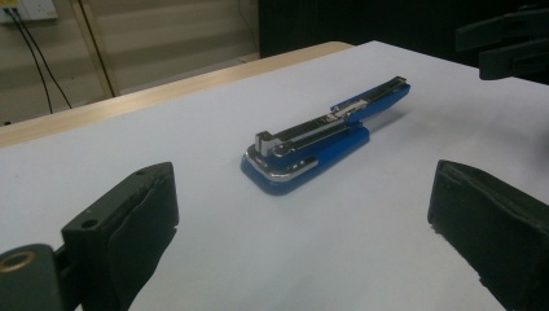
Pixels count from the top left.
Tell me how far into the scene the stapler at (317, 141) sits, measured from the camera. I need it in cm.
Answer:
25.3 cm.
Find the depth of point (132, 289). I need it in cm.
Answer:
Maybe 6.7 cm.
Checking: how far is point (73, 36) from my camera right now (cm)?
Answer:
Depth: 113.2 cm.
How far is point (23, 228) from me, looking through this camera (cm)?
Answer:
Estimated at 19.9 cm.
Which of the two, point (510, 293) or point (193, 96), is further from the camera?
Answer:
Point (193, 96) is more distant.
